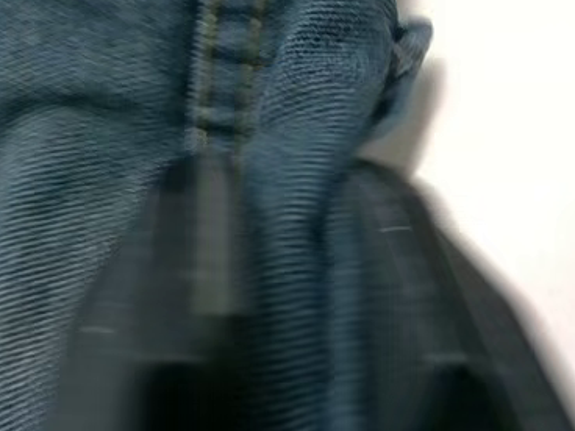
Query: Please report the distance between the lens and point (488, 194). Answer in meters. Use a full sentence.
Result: The camera sees point (488, 194) at a depth of 0.099 meters.
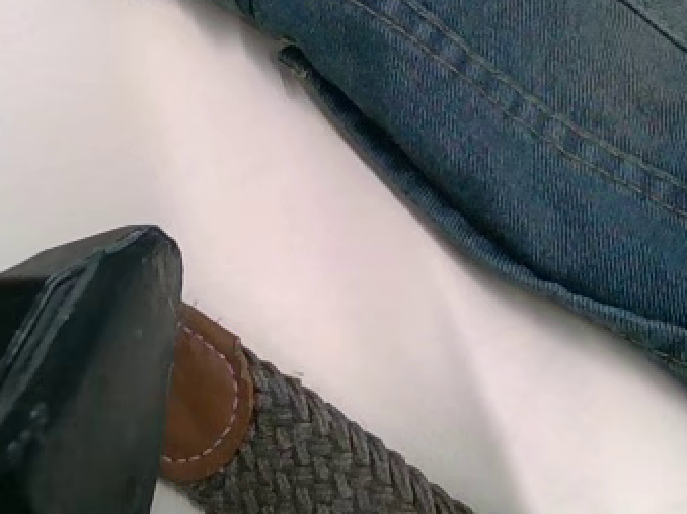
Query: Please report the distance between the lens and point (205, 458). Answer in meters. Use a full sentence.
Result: The camera sees point (205, 458) at a depth of 0.152 meters.
